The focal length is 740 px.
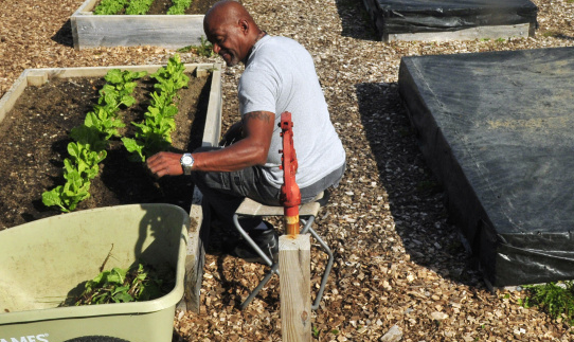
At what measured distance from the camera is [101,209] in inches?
146

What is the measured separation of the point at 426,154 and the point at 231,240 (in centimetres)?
178

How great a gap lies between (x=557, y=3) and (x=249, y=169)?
6881 mm

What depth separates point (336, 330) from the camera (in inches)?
161

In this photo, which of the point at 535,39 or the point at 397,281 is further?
the point at 535,39

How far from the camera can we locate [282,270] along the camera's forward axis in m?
2.92

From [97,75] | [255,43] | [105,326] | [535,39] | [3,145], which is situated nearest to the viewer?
[105,326]

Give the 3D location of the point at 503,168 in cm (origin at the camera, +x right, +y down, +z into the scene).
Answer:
(139, -1, 471)

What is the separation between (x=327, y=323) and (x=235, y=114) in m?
2.82

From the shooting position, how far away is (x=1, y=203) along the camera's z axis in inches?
194

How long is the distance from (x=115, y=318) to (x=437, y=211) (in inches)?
108

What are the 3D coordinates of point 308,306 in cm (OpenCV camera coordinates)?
(9, 54, 298)

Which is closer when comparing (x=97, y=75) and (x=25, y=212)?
(x=25, y=212)

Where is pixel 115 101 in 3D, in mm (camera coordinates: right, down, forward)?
(-1408, -576, 6106)

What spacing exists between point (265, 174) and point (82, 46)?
489 centimetres

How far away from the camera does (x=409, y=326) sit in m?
4.09

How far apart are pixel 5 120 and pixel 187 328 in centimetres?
296

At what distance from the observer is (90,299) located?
12.4ft

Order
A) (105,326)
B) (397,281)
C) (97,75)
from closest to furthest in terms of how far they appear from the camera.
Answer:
(105,326) < (397,281) < (97,75)

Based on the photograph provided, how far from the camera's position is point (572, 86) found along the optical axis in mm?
5850

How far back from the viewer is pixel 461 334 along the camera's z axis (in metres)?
4.03

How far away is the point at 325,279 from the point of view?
4165mm
